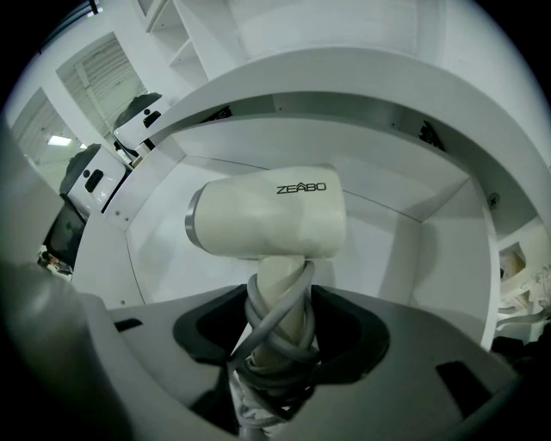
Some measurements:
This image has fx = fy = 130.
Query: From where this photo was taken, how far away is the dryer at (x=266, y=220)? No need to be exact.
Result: Maybe 3 in.
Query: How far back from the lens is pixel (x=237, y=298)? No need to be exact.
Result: About 3 in.
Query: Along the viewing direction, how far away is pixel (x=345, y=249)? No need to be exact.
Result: 5 in.
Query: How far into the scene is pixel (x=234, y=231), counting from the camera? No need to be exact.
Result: I'd say 4 in.
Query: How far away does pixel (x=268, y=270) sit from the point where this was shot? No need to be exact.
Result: I'd say 4 in.
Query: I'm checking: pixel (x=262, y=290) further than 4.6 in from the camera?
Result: no
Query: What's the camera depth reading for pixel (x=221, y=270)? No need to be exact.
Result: 6 in.
